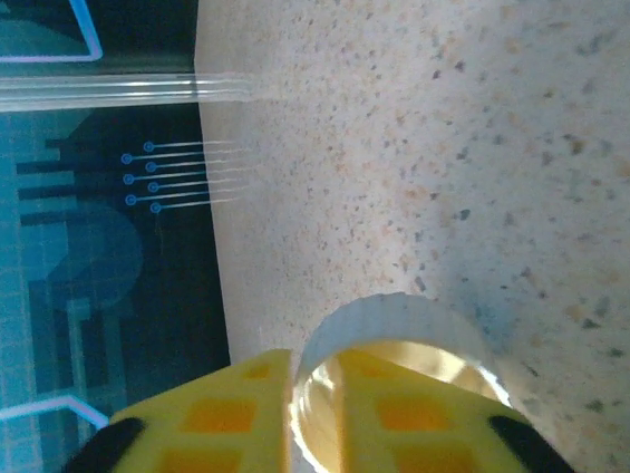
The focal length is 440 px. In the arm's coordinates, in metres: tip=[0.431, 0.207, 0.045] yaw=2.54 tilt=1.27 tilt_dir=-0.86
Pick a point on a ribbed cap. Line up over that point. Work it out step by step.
Ribbed cap: pixel (389, 322)
Where the gripper would land: (454, 344)
Gap right in the image ≈ 0.007 m, after correcting for the viewing angle (in raw pixels, the point is left of the landing spot)
Gap up in the image ≈ 0.012 m
Image right, in the arm's axes = (cos(yaw), sin(yaw)) = (cos(2.54), sin(2.54)) = (-0.824, 0.566)
Image up, in the arm's axes = (-sin(yaw), cos(yaw)) = (-0.566, -0.824)
Move = gap right × image right + gap up × image up = 0.007 × (-0.824, 0.566) + 0.012 × (-0.566, -0.824) = (-0.013, -0.006) m
New position = tip + move = (0.431, 0.207) + (-0.013, -0.006) = (0.418, 0.201) m
Distance to move = √((-0.013)² + (-0.006)²) = 0.014 m
Already lined up (within 0.02 m)? 0.014 < 0.02, so yes
